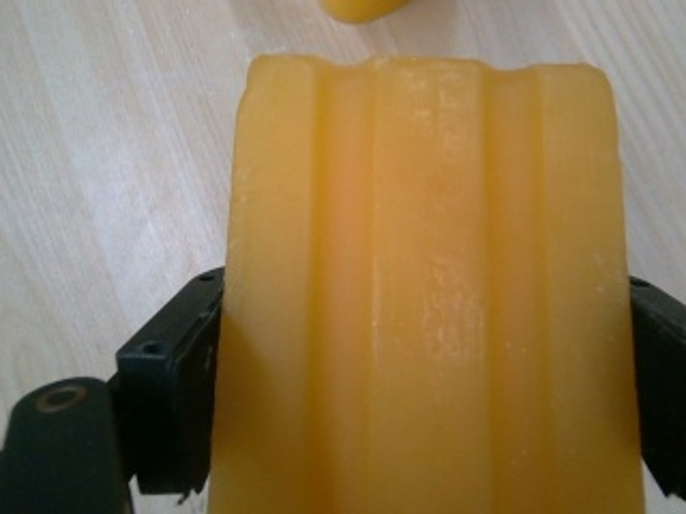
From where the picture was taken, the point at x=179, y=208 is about 16.5 cm away.
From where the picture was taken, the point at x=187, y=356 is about 6.7 cm away.
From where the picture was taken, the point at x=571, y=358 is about 7.3 cm away.
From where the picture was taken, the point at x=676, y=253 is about 15.7 cm away.
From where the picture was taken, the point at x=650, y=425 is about 7.1 cm away.
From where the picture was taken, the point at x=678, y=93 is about 16.3 cm away.
